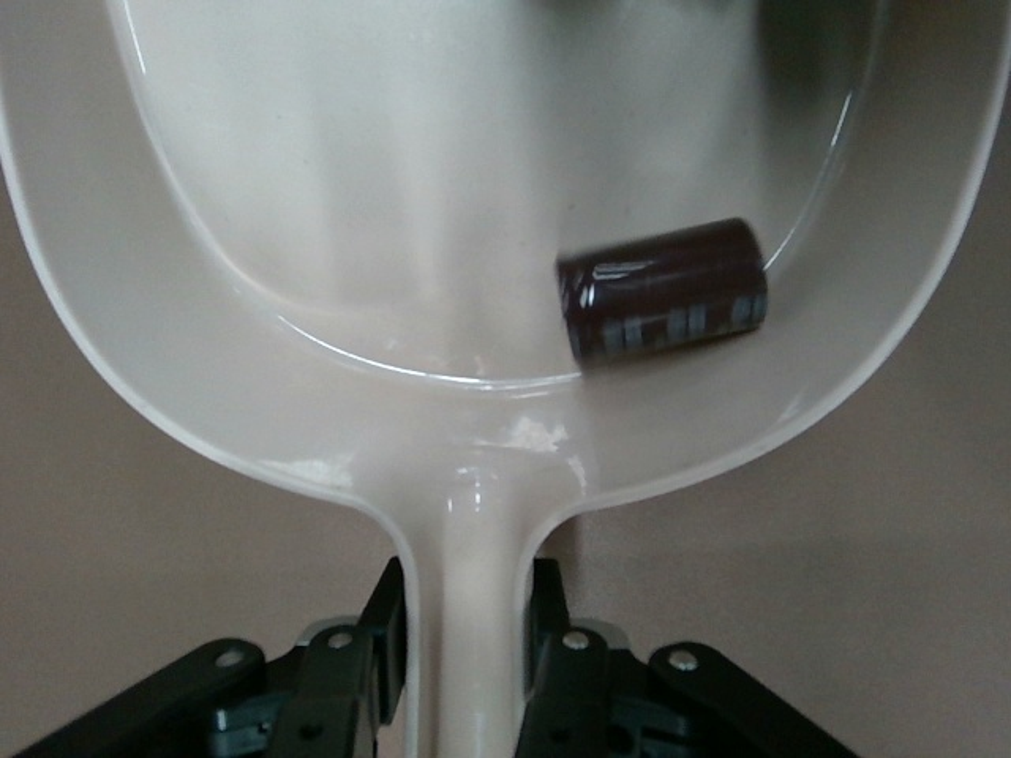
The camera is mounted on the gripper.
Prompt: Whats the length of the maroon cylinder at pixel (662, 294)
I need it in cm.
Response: About 5.6 centimeters, I think.

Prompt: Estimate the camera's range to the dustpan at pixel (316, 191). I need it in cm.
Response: Roughly 18.3 centimeters from the viewpoint.

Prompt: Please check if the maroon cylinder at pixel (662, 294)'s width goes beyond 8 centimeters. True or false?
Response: False.

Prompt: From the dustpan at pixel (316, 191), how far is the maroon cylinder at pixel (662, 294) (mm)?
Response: Somewhere around 106 millimeters.

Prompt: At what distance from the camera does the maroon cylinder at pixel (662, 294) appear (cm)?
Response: Roughly 17.1 centimeters.

